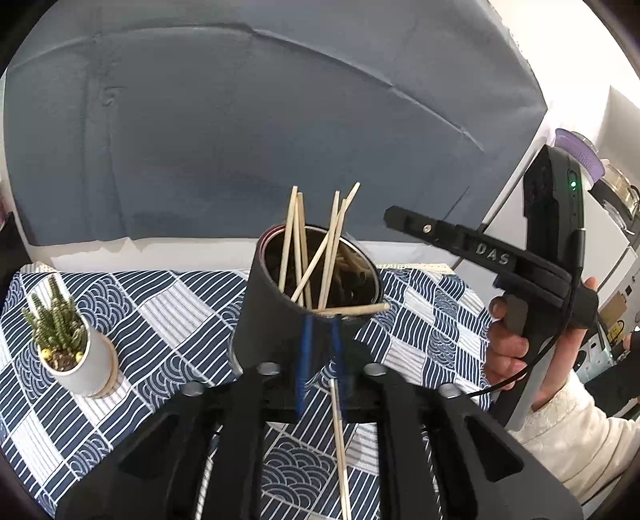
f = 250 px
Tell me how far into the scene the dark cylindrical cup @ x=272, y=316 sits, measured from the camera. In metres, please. 0.169 m
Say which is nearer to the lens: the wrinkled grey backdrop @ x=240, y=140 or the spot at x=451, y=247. The spot at x=451, y=247
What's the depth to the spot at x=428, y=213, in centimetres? 54.8 cm
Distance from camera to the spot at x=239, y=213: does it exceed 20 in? No
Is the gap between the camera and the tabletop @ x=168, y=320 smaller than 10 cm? No
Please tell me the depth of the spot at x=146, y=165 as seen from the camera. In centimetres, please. 24.1 cm
